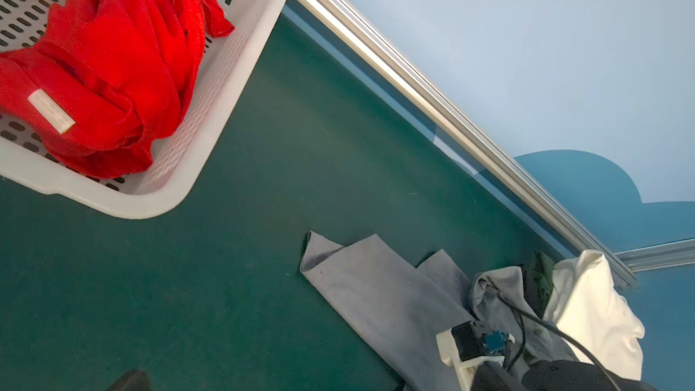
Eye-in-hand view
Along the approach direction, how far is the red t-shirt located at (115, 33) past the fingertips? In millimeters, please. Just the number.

174

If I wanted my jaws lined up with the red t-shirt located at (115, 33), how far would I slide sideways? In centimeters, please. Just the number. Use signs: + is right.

-12.9

